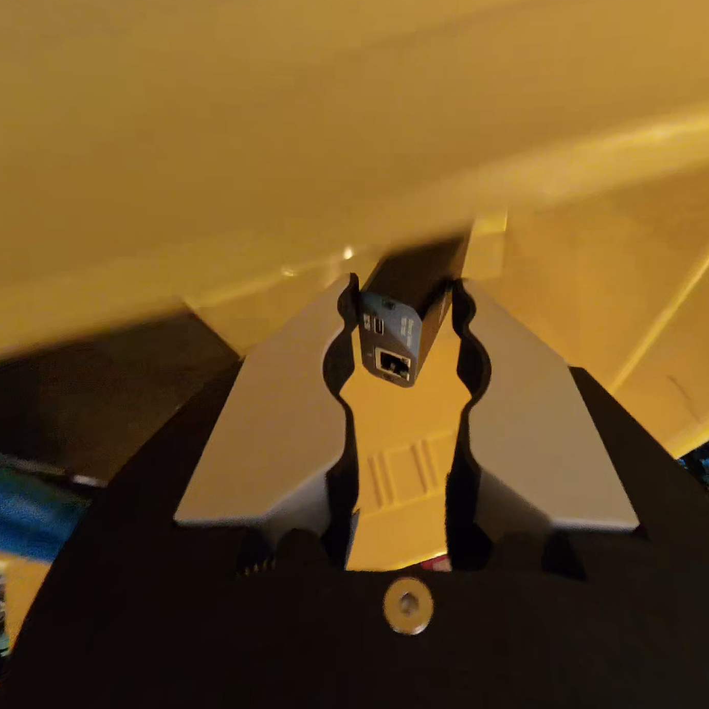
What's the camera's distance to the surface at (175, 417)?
8.6 centimetres.
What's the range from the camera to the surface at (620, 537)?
5.9 centimetres.
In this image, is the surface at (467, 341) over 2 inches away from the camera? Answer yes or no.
Yes.
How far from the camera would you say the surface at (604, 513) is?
6.2 centimetres.
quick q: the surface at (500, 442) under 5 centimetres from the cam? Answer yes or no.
No.
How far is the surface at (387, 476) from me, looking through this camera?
21.3 centimetres.
